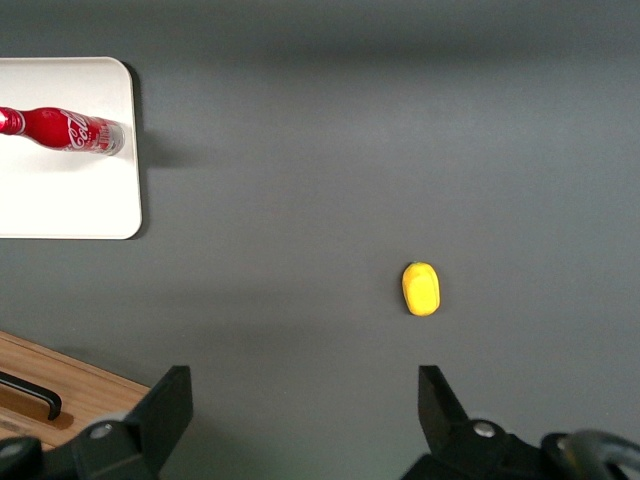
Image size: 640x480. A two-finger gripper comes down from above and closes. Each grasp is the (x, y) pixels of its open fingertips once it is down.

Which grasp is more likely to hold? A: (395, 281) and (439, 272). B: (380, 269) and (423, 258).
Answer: A

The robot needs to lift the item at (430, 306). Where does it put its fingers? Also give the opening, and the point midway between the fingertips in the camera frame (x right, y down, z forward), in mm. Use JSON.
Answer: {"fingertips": [[395, 290], [442, 282]], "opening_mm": 69, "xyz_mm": [140, 68, 572]}

